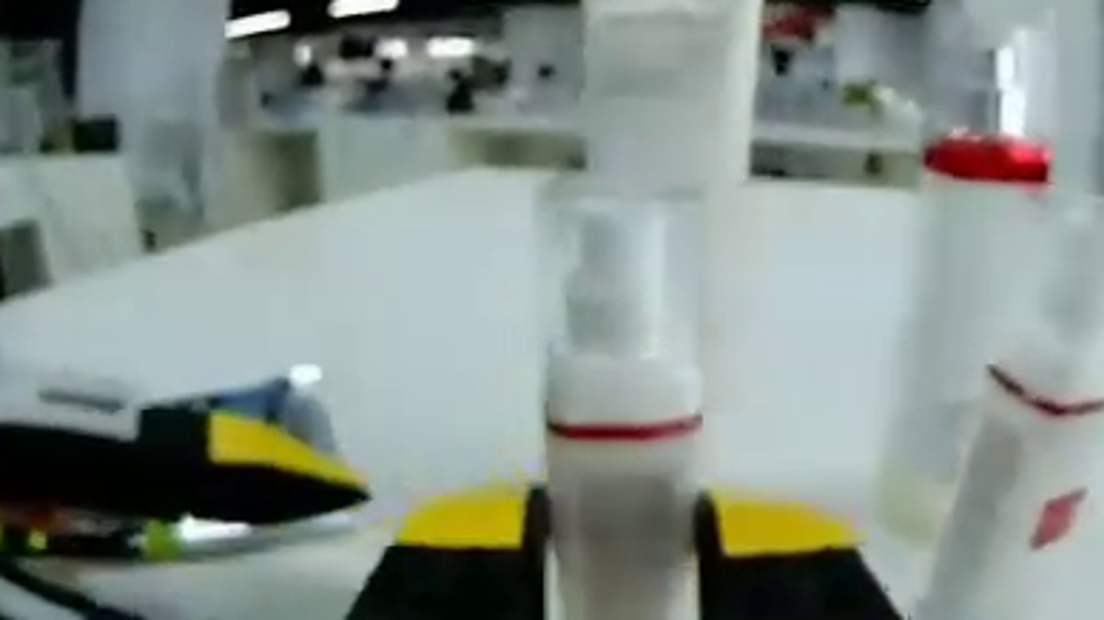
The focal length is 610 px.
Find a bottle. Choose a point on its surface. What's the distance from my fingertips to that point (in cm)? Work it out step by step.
Where the fingertips would meet: at (678, 474), depth ≈ 12.8 cm
Bottle: at (624, 396), depth ≈ 10.3 cm
Forward = object depth - fingertip depth = 10.3 - 12.8 = -2.5 cm
Right of the fingertips ≈ -1.2 cm
Down from the fingertips ≈ -2.6 cm
Distance = √(forward² + right² + down²) = √((-2.5)² + (-1.2)² + (-2.6)²) = 3.8 cm
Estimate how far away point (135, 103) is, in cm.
289.7
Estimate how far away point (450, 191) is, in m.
0.841
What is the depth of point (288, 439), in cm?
15.4
